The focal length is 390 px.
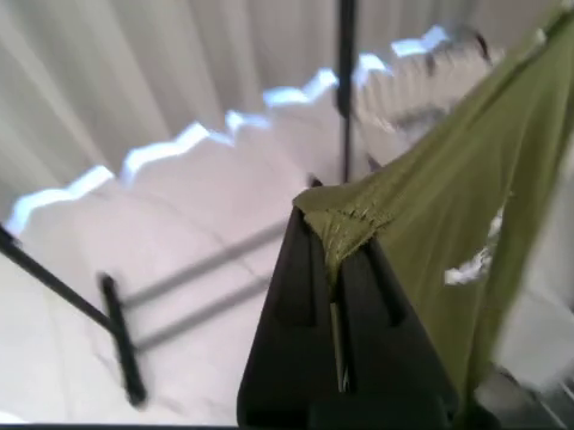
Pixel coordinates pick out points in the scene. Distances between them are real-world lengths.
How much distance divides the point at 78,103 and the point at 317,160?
0.794 metres

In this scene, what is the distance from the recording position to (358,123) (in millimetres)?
885

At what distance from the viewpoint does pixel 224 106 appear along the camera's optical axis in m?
1.446

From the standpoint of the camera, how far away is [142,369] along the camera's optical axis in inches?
39.29

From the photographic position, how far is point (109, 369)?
39.48 inches

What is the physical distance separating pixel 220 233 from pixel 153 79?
555 millimetres

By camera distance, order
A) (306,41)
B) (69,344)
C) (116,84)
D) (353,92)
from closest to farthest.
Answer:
1. (353,92)
2. (69,344)
3. (116,84)
4. (306,41)

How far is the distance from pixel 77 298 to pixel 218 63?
2.882ft

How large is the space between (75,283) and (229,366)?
554 mm

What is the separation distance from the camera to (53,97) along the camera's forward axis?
1.158 m

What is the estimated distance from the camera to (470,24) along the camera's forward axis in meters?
1.528

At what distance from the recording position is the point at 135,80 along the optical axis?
4.092ft

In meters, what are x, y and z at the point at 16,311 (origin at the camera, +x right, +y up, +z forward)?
(-0.790, -0.282, 1.127)

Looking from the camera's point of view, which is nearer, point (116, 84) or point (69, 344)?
point (69, 344)

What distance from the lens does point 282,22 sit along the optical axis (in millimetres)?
1345

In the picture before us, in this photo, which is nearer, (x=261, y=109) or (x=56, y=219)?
(x=56, y=219)

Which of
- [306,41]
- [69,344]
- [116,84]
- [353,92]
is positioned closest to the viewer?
[353,92]

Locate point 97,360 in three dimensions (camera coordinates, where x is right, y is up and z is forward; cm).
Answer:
(-50.0, -38.5, 102.0)

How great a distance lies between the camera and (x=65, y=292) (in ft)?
2.709

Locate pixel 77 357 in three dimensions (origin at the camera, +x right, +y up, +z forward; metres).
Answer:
(-0.559, -0.382, 1.029)

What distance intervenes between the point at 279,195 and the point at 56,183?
2.579ft

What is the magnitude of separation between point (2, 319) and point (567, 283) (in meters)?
1.589

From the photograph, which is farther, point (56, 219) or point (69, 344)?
point (56, 219)
